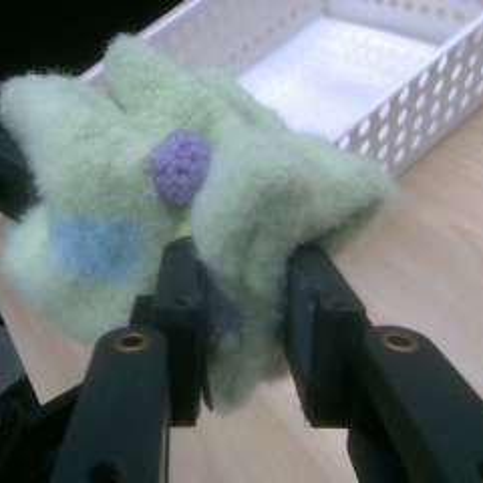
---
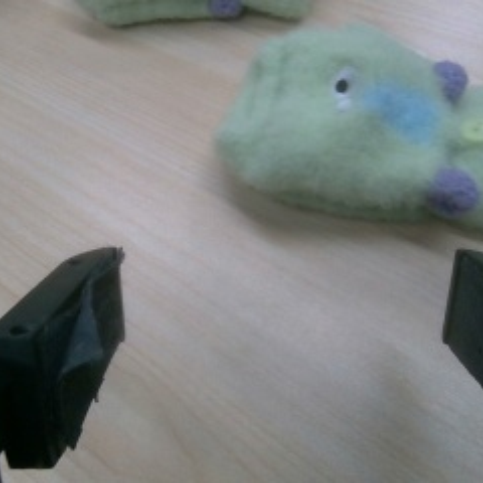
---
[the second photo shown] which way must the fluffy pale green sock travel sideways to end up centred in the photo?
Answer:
Left
